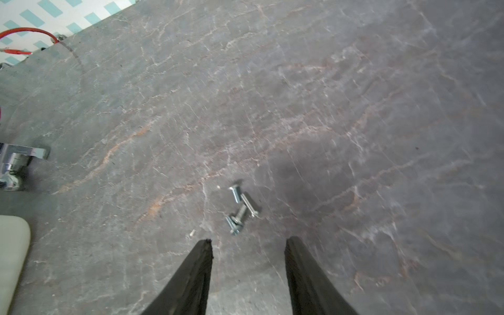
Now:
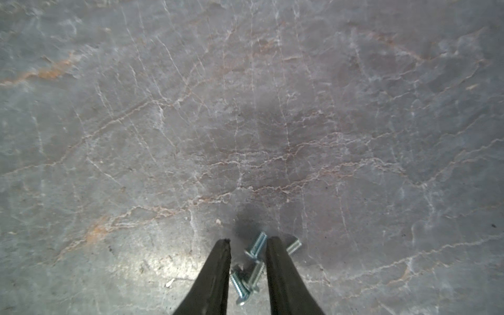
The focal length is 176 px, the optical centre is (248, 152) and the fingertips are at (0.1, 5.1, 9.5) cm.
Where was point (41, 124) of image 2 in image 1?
[135, 155]
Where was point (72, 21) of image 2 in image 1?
[151, 108]
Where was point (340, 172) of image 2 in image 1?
[288, 140]
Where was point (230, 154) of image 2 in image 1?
[222, 147]
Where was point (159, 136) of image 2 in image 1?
[186, 147]
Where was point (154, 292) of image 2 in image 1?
[183, 241]
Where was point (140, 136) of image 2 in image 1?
[177, 149]
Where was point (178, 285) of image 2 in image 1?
[196, 234]
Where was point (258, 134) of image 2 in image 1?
[236, 132]
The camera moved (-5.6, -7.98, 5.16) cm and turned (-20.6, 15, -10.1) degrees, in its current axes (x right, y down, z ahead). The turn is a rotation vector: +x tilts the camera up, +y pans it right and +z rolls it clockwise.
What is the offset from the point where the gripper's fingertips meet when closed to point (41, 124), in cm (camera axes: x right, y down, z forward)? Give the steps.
Same point in image 1: (135, 155)
Lens distortion: small
Without the rotation = (135, 155) rotated by (20.6, -15, 10.1) degrees = (46, 47)
Disparity in y = 47 - 124 = -77 px
Pixels from centre = 47 - 152 = -105 px
Depth = (focal length * move down - pixels from centre * move ahead) / disparity = (176 * (-7.98) - (-105) * 5.16) / (-77) = (-1404.48 - (-541.8)) / (-77) = -862.68 / (-77) = 11.2 cm
Right of the camera = (x - centre x) * depth / focal length = (41 - 248) * 11.2 / 176 = -13.2 cm
Down from the camera = (y - centre y) * depth / focal length = (124 - 152) * 11.2 / 176 = -1.8 cm
From the fingertips = (right, down, depth) - fingertips = (-13.2, -1.8, 11.2) - (0.1, 5.1, 9.5) = (-13.3, -6.9, 1.7) cm
Between the fingers? no
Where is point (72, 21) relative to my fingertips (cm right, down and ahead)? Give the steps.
Same point in image 1: (151, 108)
Lens distortion: small
Without the rotation = (151, 108) rotated by (20.6, -15, 10.1) degrees = (65, -24)
Disparity in y = -24 - 21 = -45 px
Pixels from centre = -24 - 152 = -176 px
Depth = (focal length * move down - pixels from centre * move ahead) / disparity = (176 * (-7.98) - (-176) * 5.16) / (-45) = (-1404.48 - (-908.16)) / (-45) = -496.32 / (-45) = 11.0 cm
Right of the camera ≈ -11.0 cm
Down from the camera ≈ -7.7 cm
From the fingertips = (right, down, depth) - fingertips = (-11.0, -7.7, 11.0) - (0.1, 5.1, 9.5) = (-11.1, -12.8, 1.5) cm
Between the fingers? no
